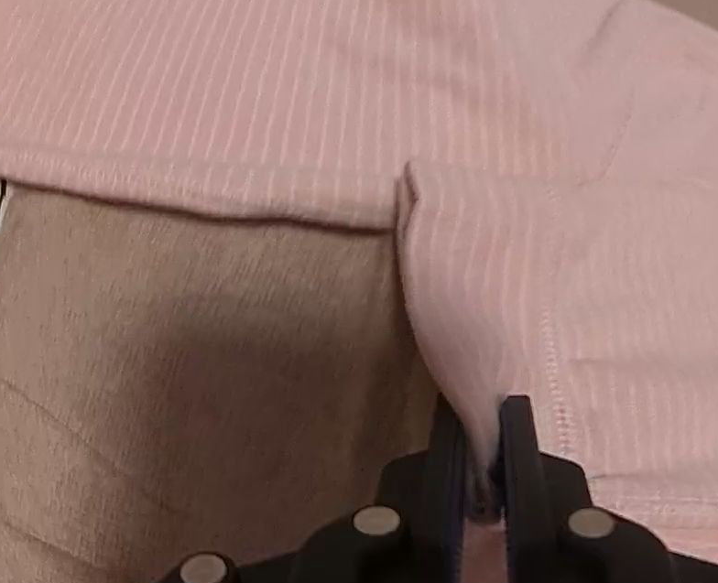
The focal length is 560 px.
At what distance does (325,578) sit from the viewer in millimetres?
67

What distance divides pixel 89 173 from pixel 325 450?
0.11m

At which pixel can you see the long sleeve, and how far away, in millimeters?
(121, 59), 174 millimeters

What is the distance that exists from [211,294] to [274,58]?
86 mm

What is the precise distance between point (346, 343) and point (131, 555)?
8.2 centimetres

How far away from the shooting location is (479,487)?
0.331 feet

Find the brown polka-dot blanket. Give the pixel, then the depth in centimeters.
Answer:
(139,371), 14.1 centimeters

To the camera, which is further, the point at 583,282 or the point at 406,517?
the point at 583,282

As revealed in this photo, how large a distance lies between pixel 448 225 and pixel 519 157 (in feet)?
0.16

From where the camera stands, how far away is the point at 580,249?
15.5 cm

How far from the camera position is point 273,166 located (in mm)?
165

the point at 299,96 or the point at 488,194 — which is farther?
the point at 299,96

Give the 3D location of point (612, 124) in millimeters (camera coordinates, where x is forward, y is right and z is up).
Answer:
(187, 93, 63)

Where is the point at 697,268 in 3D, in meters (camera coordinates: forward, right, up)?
(0.162, 0.111, 0.007)

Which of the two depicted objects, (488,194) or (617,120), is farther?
(617,120)

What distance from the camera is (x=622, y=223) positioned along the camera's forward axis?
0.536 feet

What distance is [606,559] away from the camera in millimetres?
63

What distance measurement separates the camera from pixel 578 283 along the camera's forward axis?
15.0 cm

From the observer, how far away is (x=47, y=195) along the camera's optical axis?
155 mm
